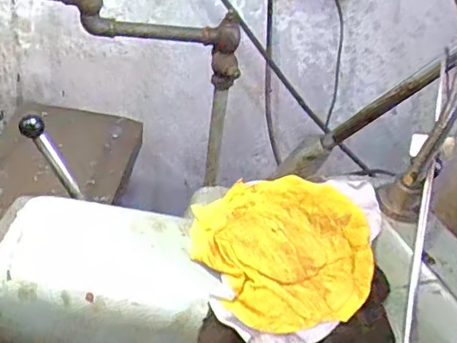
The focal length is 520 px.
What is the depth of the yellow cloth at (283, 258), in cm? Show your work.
Endpoints: (188, 254), (373, 254)
True span ≈ 15.4 cm
Span in the image = 373 − 188 = 185 px
Distance = focal length × true span ÷ span in the image = 520 × 15.4 ÷ 185 = 43.3 cm
